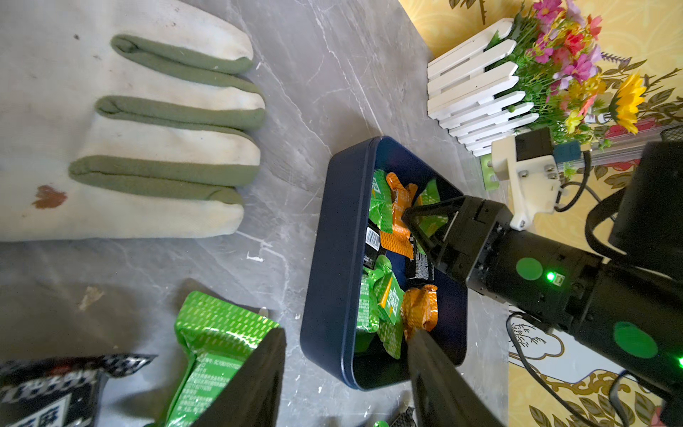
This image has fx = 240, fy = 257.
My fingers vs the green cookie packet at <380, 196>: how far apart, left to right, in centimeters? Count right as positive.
3.9
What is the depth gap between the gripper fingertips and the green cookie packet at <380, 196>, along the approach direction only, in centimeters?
16.3
